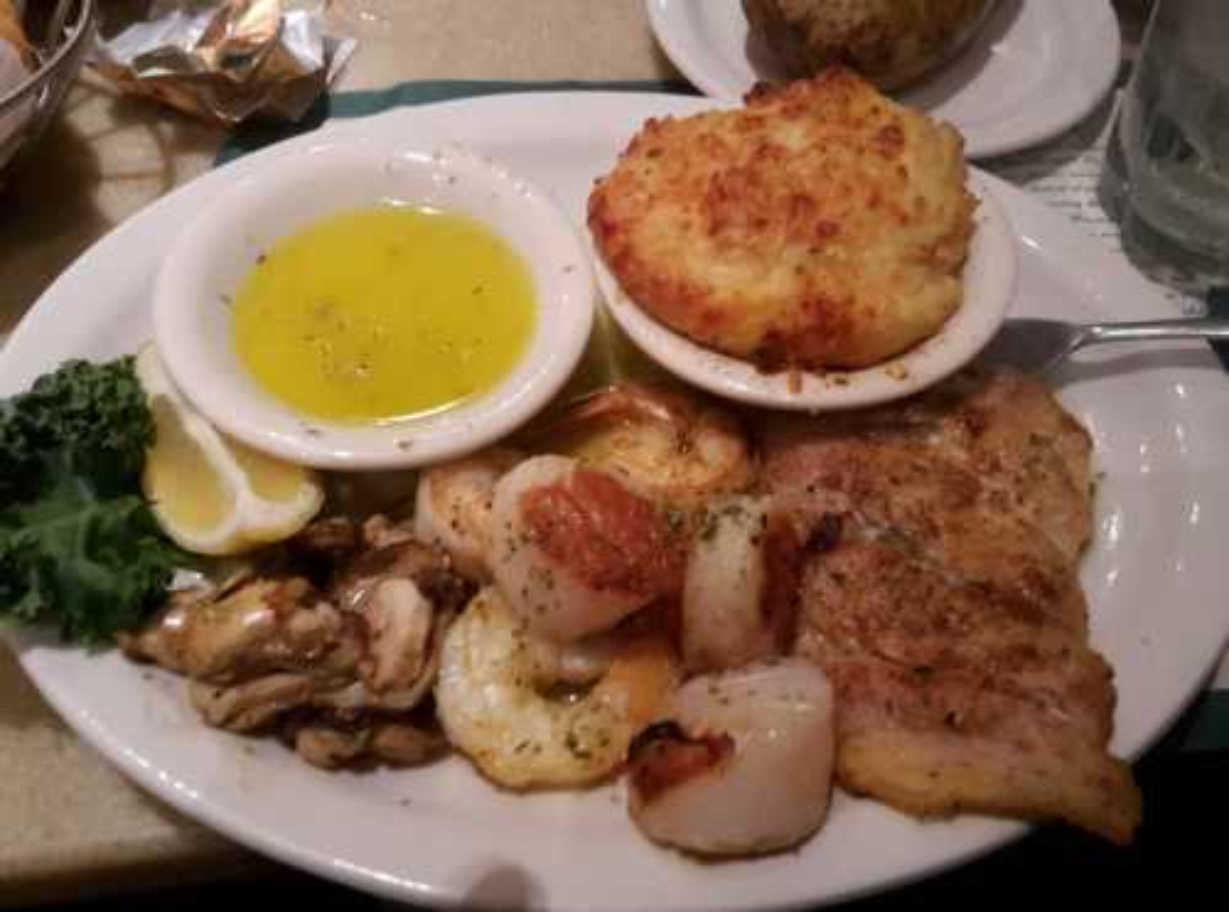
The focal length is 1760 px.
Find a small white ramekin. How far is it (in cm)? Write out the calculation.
Pixel: (315, 200)
Edges: (153, 313), (591, 279)
Size in the image = sqrt((591 - 153)^2 + (313 - 279)^2) = 439 px
Actual size ≈ 10.6 cm
Distance from the camera = focal length * actual size / size in the image = 1760 * 10.6 / 439 = 42.5 cm
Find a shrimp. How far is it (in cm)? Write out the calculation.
Pixel: (534, 706)
Edges: (436, 684), (650, 719)
Size in the image = sqrt((650 - 436)^2 + (719 - 684)^2) = 217 px
Actual size ≈ 4.6 cm
Distance from the camera = focal length * actual size / size in the image = 1760 * 4.6 / 217 = 37.3 cm
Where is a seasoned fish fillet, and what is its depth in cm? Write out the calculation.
Pixel: (954, 603)
Edges: (895, 406), (1023, 814)
Size in the image = sqrt((1023 - 895)^2 + (814 - 406)^2) = 428 px
Actual size ≈ 9.2 cm
Distance from the camera = focal length * actual size / size in the image = 1760 * 9.2 / 428 = 37.8 cm
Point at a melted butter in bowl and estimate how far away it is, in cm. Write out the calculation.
Pixel: (374, 303)
Edges: (153, 318), (591, 293)
Size in the image = sqrt((591 - 153)^2 + (318 - 293)^2) = 439 px
Actual size ≈ 10.7 cm
Distance from the camera = focal length * actual size / size in the image = 1760 * 10.7 / 439 = 42.9 cm
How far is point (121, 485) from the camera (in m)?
0.40
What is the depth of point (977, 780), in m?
0.35
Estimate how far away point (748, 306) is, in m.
0.40
